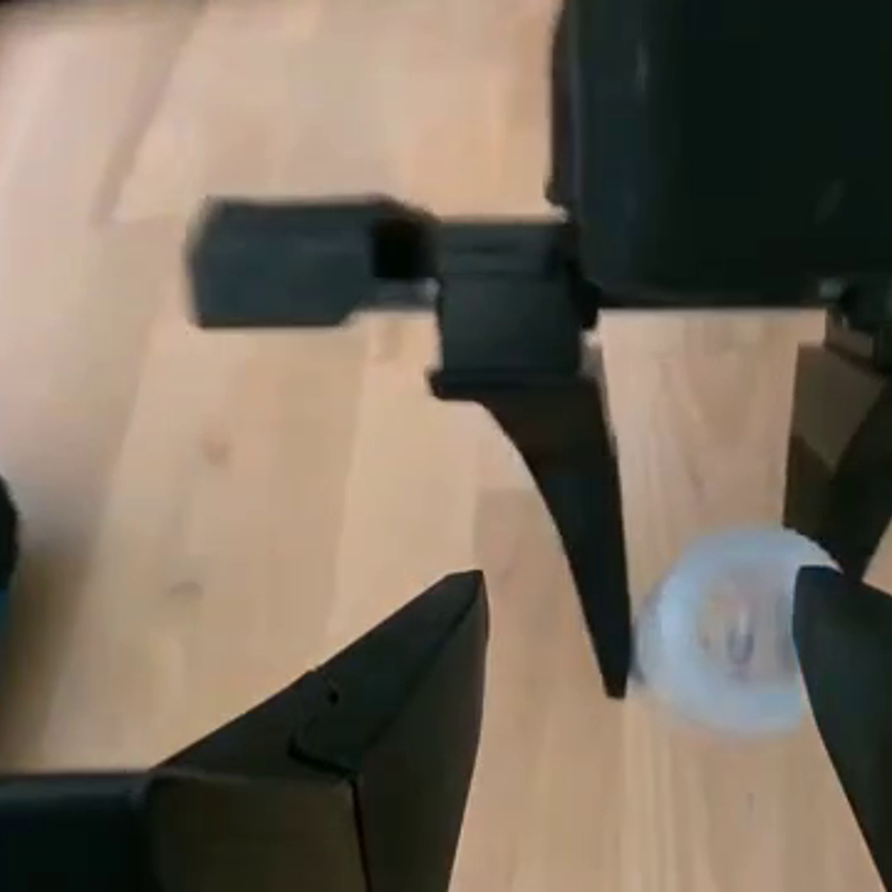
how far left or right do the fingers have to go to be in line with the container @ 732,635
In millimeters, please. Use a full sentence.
I need to move sideways to line up with the container @ 732,635, and the move is 17 mm to the right.
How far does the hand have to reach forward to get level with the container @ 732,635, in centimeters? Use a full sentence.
Only counting the approach direction, the container @ 732,635 is forward of the fingertip plane by 2.1 cm.
